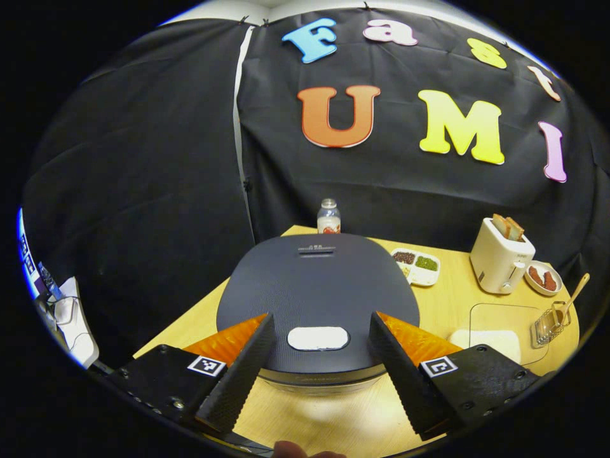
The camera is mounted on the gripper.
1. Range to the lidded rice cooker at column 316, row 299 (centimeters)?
About 18.2 cm
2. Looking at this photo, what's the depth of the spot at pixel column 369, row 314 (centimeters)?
About 15.7 cm
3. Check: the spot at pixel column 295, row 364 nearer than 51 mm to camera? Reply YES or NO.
NO
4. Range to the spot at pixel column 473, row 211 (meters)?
About 0.534 m
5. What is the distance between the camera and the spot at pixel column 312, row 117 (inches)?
About 26.5 in
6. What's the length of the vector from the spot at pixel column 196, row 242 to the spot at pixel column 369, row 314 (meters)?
About 0.792 m
